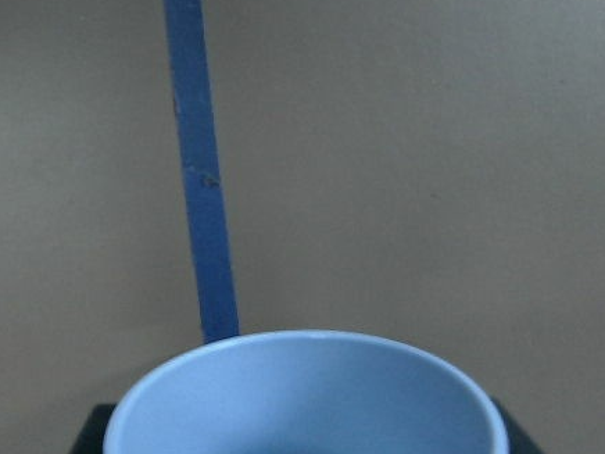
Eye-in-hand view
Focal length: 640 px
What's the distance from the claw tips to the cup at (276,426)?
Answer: Something like 5mm.
